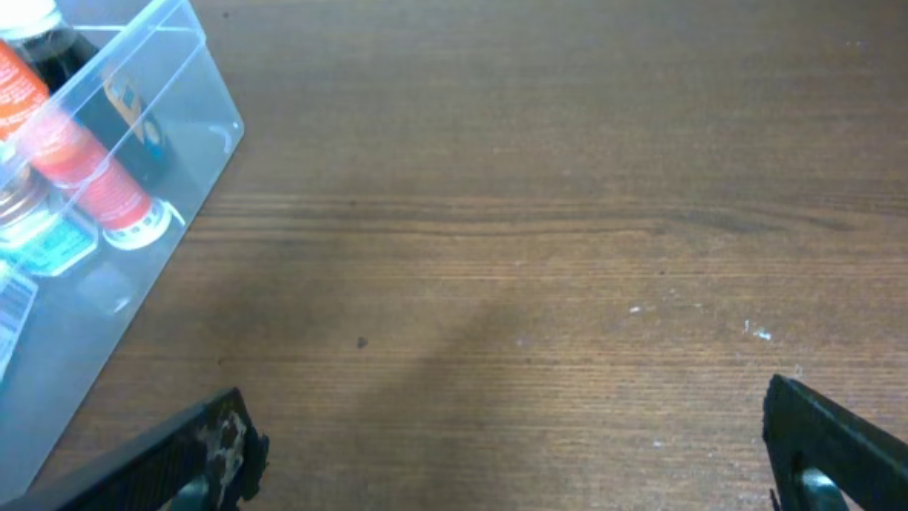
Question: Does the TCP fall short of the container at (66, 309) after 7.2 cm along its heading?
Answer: Yes

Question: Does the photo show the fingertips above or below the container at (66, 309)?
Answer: Below

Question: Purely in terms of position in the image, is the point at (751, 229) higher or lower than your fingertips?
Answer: Higher

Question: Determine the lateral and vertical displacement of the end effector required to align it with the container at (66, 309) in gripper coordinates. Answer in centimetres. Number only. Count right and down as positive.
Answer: -18.0, 4.6

